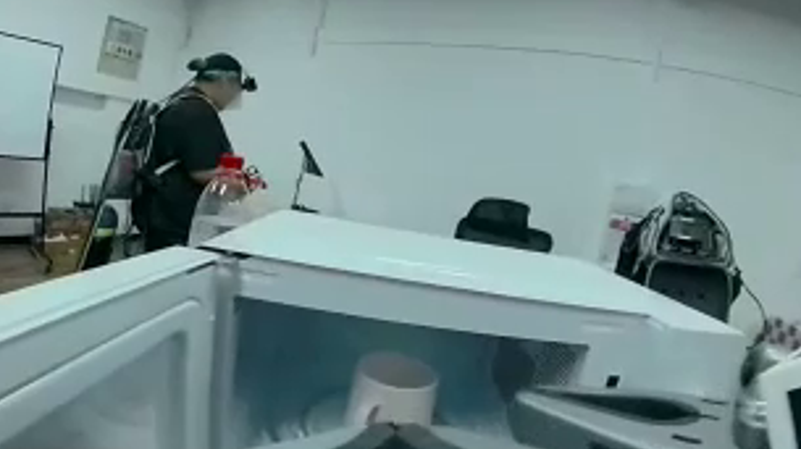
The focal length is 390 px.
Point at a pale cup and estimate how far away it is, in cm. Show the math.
Location: (392, 395)
Edge pixels: (354, 387), (438, 390)
Span in the image = √((438 - 354)² + (390 - 387)²) = 84 px
True span ≈ 7.8 cm
Depth = focal length × true span / span in the image = 390 × 7.8 / 84 = 36.2 cm
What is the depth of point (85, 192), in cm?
331.1
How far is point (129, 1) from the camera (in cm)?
315.8
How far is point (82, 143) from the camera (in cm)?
317.5
